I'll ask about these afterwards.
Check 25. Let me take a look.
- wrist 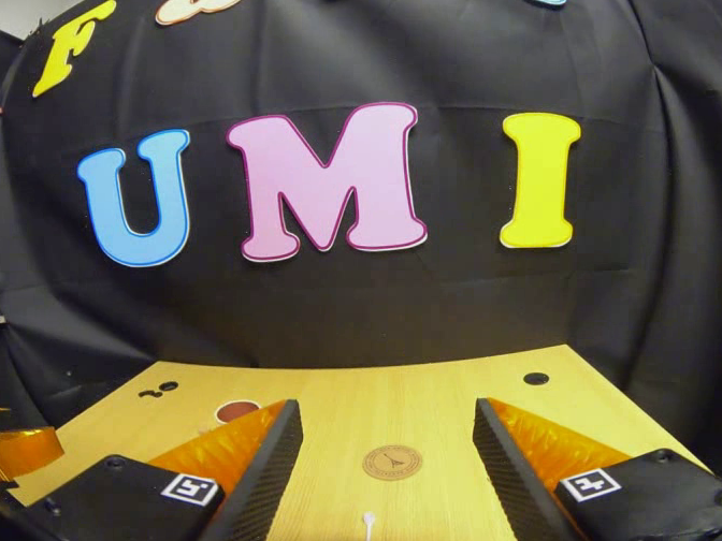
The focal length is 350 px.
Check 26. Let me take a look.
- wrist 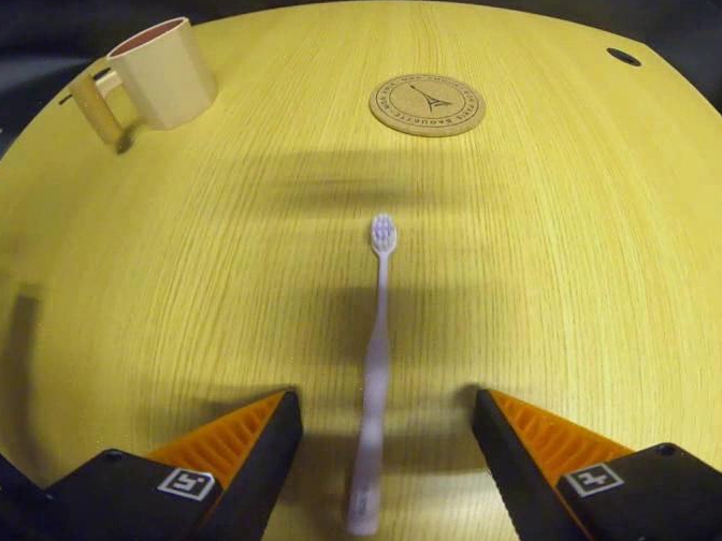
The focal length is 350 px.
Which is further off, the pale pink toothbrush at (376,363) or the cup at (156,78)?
the cup
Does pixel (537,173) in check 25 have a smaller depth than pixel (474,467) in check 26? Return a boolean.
false
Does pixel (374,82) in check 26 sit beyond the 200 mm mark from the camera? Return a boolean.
true
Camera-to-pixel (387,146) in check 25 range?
591 mm
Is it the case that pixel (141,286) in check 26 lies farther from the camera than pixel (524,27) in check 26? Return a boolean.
false
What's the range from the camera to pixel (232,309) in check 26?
173 mm
